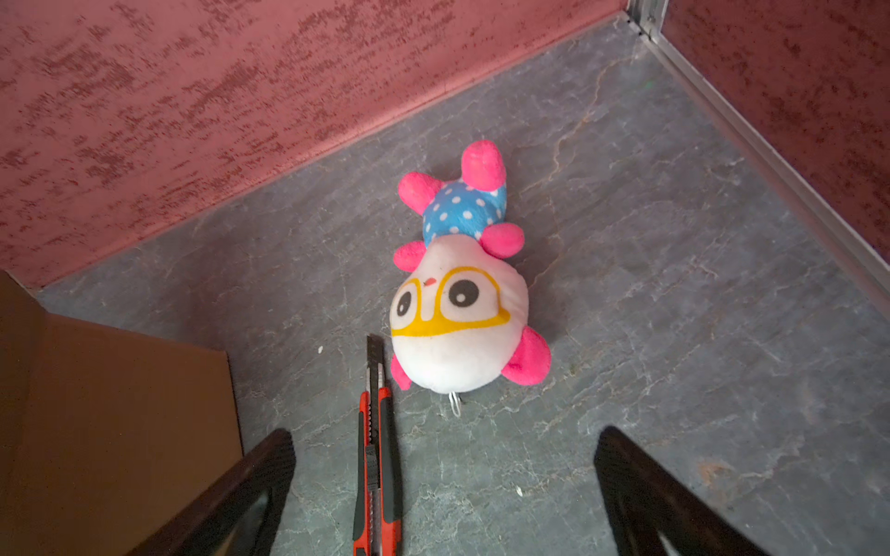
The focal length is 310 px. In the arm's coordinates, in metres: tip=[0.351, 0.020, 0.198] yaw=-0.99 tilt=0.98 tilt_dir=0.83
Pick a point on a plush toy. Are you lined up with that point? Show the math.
Plush toy: pixel (465, 340)
Spot straight below the gripper: (516, 442)
Offset right in the picture ≈ -0.018 m
Offset up in the picture ≈ 0.060 m
Picture right, in the arm's axes = (cos(yaw), sin(yaw)) = (cos(-0.99), sin(-0.99)) = (0.549, -0.836)
Picture up, in the arm's axes = (-sin(yaw), cos(yaw)) = (0.836, 0.549)
Move = offset right * picture right + offset up * picture up = -0.018 * (0.549, -0.836) + 0.060 * (0.836, 0.549) = (0.040, 0.048) m
New position = tip + move = (0.351, 0.020) + (0.040, 0.048) = (0.391, 0.068) m
Distance to move = sqrt(0.040^2 + 0.048^2) = 0.062 m
Lined up (within 0.02 m)? 0.062 >= 0.02, so no
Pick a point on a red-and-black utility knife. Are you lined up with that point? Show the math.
Red-and-black utility knife: pixel (375, 527)
Spot straight below the gripper: (516, 442)
Offset right in the picture ≈ -0.118 m
Offset up in the picture ≈ -0.058 m
Picture right, in the arm's axes = (cos(yaw), sin(yaw)) = (cos(-0.99), sin(-0.99)) = (0.549, -0.836)
Picture up, in the arm's axes = (-sin(yaw), cos(yaw)) = (0.836, 0.549)
Move = offset right * picture right + offset up * picture up = -0.118 * (0.549, -0.836) + (-0.058) * (0.836, 0.549) = (-0.113, 0.067) m
New position = tip + move = (0.351, 0.020) + (-0.113, 0.067) = (0.238, 0.087) m
Distance to move = sqrt((-0.113)^2 + 0.067^2) = 0.131 m
Lined up (within 0.02 m)? 0.131 >= 0.02, so no
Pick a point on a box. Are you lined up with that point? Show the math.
Box: pixel (118, 420)
Spot straight below the gripper: (516, 442)
Offset right in the picture ≈ -0.295 m
Offset up in the picture ≈ 0.017 m
Picture right, in the arm's axes = (cos(yaw), sin(yaw)) = (cos(-0.99), sin(-0.99)) = (0.549, -0.836)
Picture up, in the arm's axes = (-sin(yaw), cos(yaw)) = (0.836, 0.549)
Move = offset right * picture right + offset up * picture up = -0.295 * (0.549, -0.836) + 0.017 * (0.836, 0.549) = (-0.148, 0.256) m
New position = tip + move = (0.351, 0.020) + (-0.148, 0.256) = (0.203, 0.276) m
Distance to move = sqrt((-0.148)^2 + 0.256^2) = 0.296 m
Lined up (within 0.02 m)? 0.296 >= 0.02, so no
